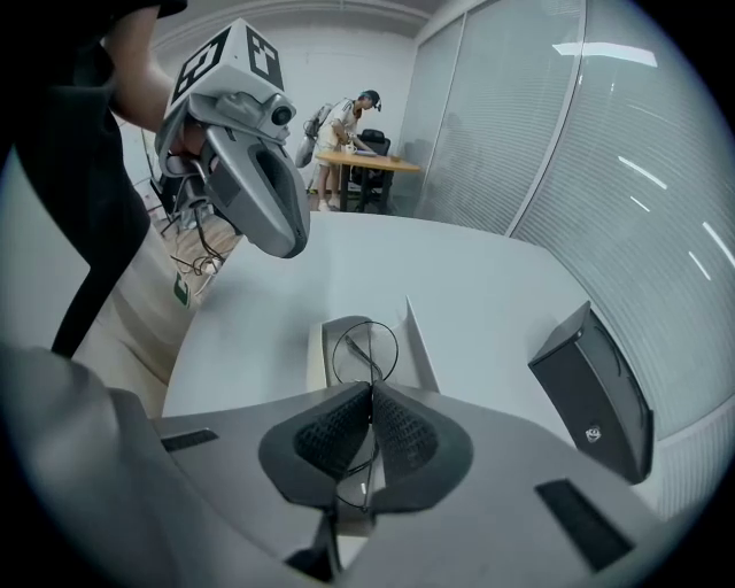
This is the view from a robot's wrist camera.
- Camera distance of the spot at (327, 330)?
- 17.9 centimeters.
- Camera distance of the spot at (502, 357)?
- 18.5 centimeters.
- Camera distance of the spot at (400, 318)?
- 20.7 centimeters.
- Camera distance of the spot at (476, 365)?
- 17.5 centimeters.
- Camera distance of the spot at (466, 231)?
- 44.2 centimeters.
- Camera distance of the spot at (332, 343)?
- 17.1 centimeters.
